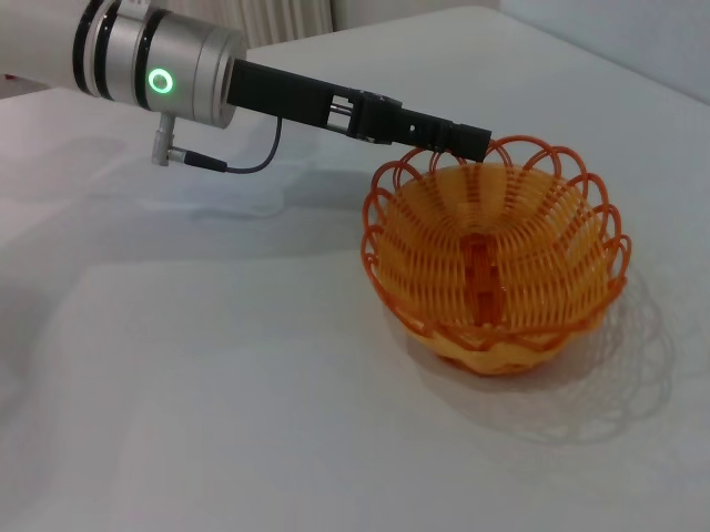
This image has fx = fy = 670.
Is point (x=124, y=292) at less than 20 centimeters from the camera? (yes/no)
no
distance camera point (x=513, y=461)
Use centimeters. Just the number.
25.6
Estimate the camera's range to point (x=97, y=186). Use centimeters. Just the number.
46.8
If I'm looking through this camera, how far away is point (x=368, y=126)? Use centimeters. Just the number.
32.3
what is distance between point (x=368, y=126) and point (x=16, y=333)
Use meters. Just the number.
0.207
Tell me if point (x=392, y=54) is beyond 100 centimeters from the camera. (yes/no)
no
